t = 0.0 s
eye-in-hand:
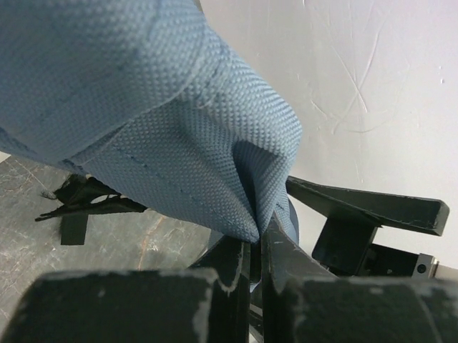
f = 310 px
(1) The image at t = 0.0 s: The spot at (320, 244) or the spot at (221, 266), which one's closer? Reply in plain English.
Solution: In the depth comparison of the spot at (221, 266) and the spot at (320, 244), the closer one is the spot at (221, 266).
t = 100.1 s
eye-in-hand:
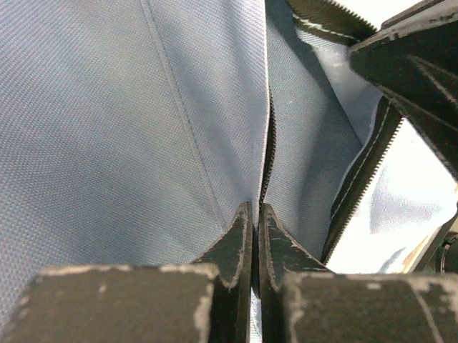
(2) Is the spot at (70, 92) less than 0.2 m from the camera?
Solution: Yes.
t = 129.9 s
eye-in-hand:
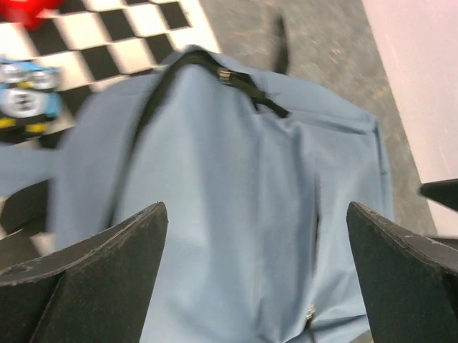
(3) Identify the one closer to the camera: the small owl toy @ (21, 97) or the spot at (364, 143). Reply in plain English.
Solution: The nearer to the camera, of the small owl toy @ (21, 97) and the spot at (364, 143), is the small owl toy @ (21, 97).
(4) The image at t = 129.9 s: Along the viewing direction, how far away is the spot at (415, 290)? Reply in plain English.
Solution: The spot at (415, 290) has a depth from the camera of 0.079 m.
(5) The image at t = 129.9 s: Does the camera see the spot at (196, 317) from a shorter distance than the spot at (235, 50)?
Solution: Yes.
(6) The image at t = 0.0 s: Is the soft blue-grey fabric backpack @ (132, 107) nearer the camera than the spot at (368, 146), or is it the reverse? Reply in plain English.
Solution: Of the spot at (368, 146) and the soft blue-grey fabric backpack @ (132, 107), the one nearer the lens is the soft blue-grey fabric backpack @ (132, 107).
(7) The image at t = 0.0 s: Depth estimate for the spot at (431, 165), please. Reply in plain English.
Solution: Along the camera's viewing axis, the spot at (431, 165) is 0.528 m out.
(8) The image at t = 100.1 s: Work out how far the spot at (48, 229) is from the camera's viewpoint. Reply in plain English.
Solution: Relative to the camera, the spot at (48, 229) sits at a depth of 0.124 m.
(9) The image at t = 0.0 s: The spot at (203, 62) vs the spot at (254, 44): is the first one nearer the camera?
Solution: Yes.
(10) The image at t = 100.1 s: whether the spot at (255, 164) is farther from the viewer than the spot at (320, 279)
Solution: Yes.
